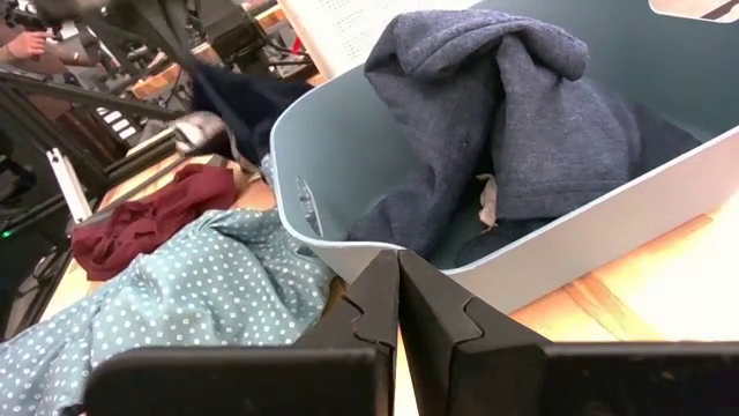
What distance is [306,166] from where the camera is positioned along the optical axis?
0.928 feet

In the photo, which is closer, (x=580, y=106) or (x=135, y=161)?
(x=580, y=106)

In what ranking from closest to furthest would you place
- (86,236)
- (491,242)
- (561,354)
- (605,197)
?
(561,354)
(605,197)
(491,242)
(86,236)

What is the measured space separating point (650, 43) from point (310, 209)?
10.72 inches

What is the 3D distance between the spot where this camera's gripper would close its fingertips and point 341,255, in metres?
0.064

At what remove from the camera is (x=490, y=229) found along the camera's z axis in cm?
26.1

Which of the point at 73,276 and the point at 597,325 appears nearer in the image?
the point at 597,325

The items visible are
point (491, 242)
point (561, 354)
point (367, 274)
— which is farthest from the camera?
point (491, 242)

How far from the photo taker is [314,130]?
0.291 m

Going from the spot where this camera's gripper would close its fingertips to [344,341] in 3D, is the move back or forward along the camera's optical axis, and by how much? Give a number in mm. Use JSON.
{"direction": "back", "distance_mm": 50}

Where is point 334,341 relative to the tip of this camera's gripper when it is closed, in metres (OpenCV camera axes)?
(-0.016, 0.002, -0.051)

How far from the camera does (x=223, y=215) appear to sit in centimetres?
30.5

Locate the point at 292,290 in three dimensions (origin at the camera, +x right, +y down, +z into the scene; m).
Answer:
(-0.054, 0.058, 0.269)

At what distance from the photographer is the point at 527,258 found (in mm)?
179

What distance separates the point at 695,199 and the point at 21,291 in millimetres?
3458

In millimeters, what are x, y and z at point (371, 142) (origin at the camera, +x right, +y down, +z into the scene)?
(3, -56, 320)

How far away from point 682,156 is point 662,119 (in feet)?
0.418

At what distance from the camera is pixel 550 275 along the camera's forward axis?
8.05 inches

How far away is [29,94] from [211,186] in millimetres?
423

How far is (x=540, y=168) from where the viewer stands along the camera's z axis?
7.87 inches

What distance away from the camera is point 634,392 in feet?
0.116

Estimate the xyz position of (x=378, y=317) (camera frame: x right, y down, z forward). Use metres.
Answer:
(0.002, 0.019, 0.067)

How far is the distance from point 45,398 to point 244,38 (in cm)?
57.1

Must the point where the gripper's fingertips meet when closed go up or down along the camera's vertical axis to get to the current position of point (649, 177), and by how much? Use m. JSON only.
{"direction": "up", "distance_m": 0.032}

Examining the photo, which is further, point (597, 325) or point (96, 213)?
point (96, 213)

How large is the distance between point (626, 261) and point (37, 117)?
82.0 centimetres

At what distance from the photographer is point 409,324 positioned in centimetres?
8.9
